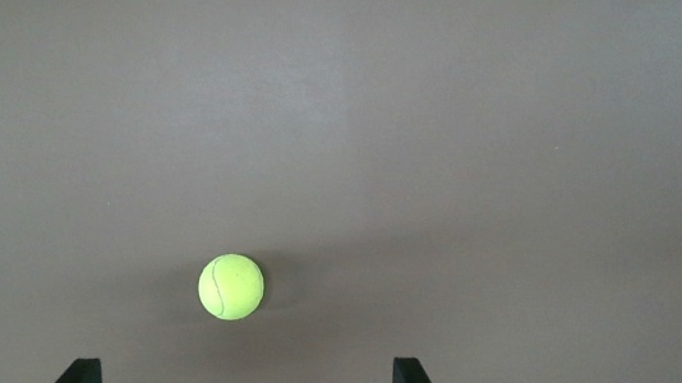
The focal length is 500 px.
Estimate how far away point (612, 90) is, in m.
0.54
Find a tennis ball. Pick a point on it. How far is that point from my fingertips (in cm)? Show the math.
Where the fingertips would meet: pixel (248, 367), depth: about 16.4 cm
Tennis ball: pixel (231, 286), depth: about 48.4 cm
Ahead = object depth - fingertip depth = 48.4 - 16.4 = 32.0 cm
Right of the fingertips: about -3.7 cm
Down from the fingertips: about 4.1 cm
Straight-line distance = sqrt(ahead^2 + right^2 + down^2) = sqrt(32.0^2 + (-3.7)^2 + 4.1^2) = 32.5 cm
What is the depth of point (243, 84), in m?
0.53
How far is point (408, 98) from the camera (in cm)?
53.3
